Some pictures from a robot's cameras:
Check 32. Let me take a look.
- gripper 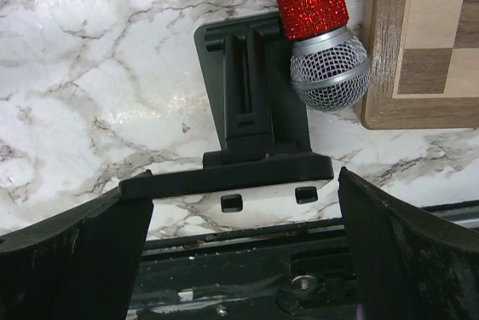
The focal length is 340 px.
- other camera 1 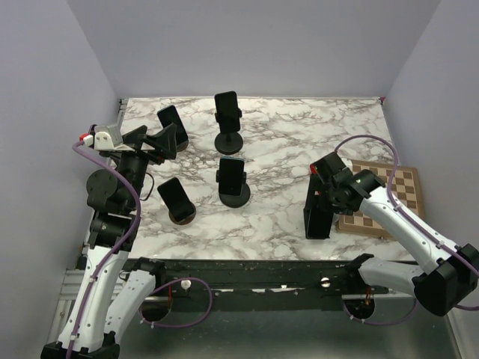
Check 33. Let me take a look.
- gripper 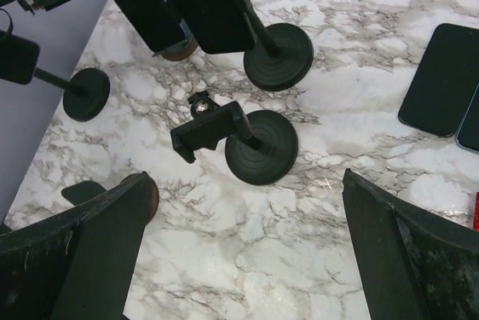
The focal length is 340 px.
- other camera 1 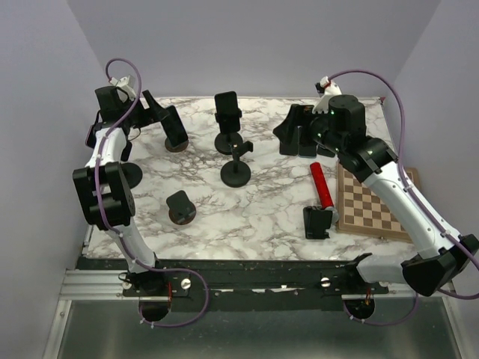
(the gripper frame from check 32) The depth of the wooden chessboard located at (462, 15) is 0.201 m.
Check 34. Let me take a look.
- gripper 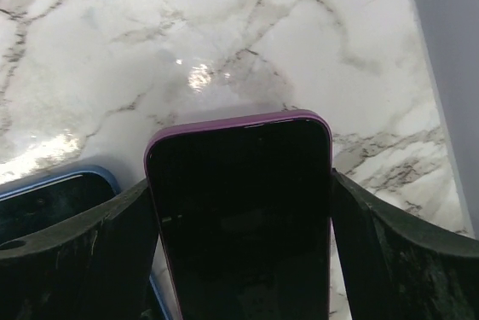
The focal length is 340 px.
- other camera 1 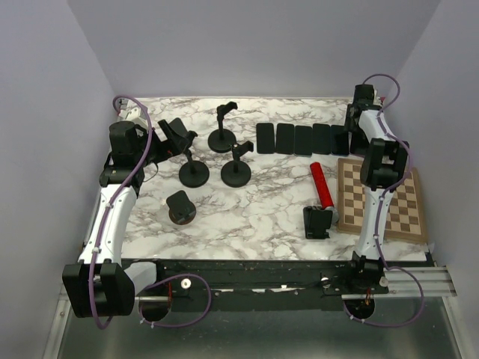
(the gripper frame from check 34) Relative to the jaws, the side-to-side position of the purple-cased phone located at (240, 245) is 0.002 m to the left.
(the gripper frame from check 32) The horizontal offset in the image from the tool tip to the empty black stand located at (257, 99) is 0.005 m to the right.
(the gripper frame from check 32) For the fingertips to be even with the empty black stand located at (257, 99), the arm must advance 0.051 m.
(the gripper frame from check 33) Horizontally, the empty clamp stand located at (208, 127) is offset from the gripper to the left.
